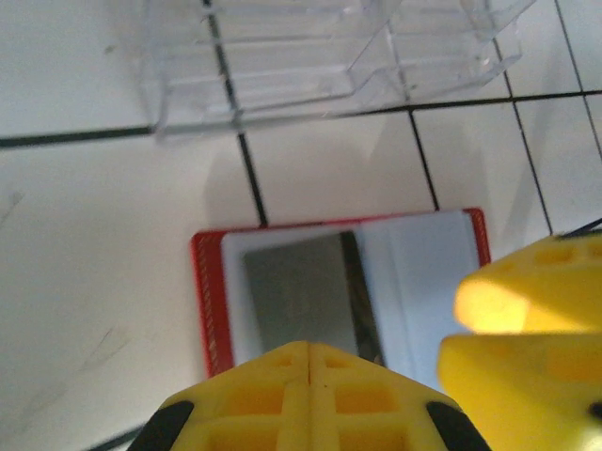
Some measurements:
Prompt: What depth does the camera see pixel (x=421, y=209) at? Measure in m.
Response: Approximately 0.193 m.

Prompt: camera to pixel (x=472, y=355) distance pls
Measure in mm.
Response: Its depth is about 83 mm.

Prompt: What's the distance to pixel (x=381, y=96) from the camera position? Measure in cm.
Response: Pixel (x=381, y=96) sits about 19.1 cm away.

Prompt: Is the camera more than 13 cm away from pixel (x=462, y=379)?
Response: no

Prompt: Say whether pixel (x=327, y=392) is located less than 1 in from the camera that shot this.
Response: no

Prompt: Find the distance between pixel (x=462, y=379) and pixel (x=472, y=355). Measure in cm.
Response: 0.7 cm

